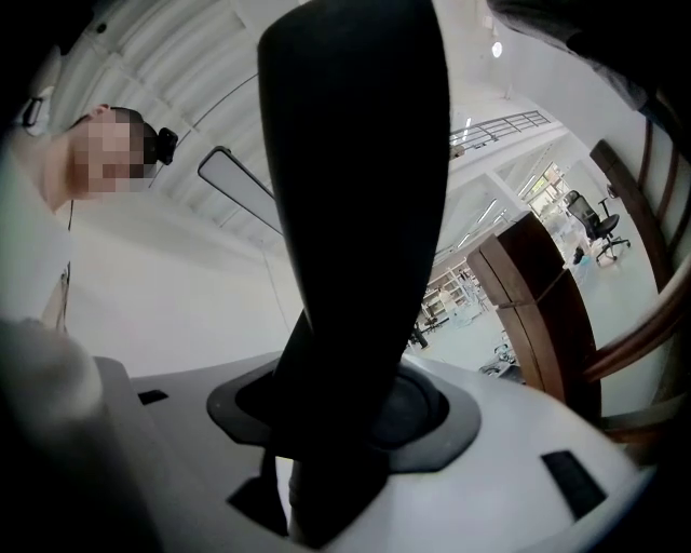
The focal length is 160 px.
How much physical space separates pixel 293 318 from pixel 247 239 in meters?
1.030

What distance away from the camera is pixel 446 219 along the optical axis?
330.2cm

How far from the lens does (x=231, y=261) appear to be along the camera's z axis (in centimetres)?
129.4

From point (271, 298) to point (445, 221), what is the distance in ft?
12.804

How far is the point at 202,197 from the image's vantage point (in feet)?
3.311

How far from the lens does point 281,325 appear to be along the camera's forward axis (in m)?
1.473

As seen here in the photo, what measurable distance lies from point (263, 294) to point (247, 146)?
1278 mm

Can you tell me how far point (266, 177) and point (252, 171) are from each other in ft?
0.446

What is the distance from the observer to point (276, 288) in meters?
1.758

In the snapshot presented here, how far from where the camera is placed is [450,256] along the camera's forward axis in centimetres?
569.6

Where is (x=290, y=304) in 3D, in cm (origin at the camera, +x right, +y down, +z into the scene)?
(-64.3, 35.4, 184.8)

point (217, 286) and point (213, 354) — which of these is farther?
point (217, 286)

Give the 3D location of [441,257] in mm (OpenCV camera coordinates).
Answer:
(3761, -650, 5847)

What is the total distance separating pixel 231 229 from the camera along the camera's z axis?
144.1 cm

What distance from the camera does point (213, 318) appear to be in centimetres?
86.6

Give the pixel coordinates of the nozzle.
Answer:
[355, 215]

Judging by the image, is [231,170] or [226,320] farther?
[226,320]
